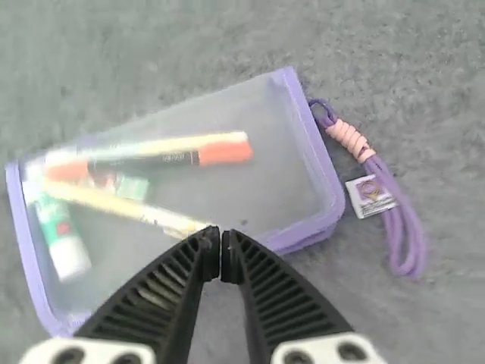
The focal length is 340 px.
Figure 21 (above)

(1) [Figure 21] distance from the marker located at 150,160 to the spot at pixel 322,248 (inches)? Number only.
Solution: 5.9
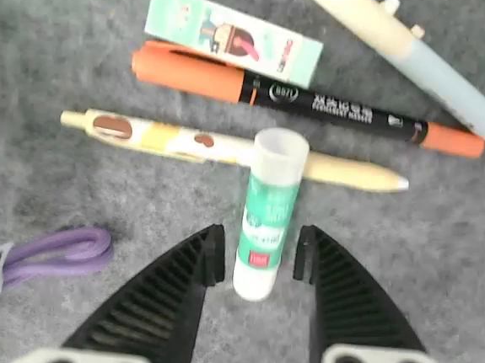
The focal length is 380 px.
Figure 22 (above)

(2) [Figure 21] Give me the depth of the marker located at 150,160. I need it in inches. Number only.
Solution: 10.7
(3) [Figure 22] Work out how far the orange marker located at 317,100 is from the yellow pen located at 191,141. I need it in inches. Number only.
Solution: 2.1
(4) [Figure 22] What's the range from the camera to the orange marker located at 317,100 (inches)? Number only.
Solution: 5.8
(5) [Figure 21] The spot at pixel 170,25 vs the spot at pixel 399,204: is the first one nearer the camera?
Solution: no
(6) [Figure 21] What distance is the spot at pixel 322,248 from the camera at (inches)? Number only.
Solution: 9.8
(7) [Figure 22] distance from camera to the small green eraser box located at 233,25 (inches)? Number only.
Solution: 5.2
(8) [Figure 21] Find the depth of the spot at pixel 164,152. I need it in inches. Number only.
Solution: 10.9
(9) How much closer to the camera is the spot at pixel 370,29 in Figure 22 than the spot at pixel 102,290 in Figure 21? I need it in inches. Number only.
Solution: 3.9
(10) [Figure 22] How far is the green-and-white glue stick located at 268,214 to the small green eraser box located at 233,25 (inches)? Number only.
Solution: 2.8
